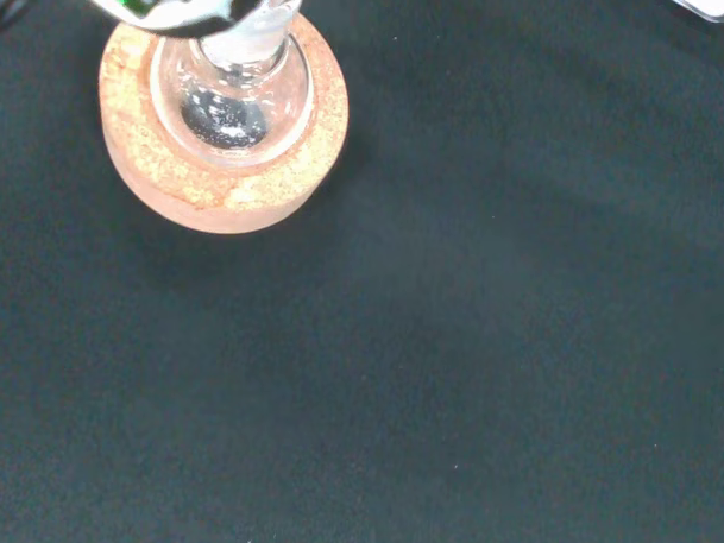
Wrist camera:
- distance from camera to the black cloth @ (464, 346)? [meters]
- 0.273 meters.
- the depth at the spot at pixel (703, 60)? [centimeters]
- 33.5 centimeters.
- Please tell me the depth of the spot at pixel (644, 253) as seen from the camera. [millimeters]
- 306 millimeters.
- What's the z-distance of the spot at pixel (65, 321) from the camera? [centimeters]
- 23.4 centimeters.
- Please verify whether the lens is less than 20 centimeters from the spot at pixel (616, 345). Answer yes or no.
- No.
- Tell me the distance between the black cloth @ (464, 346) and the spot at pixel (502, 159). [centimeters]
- 7.8 centimeters.
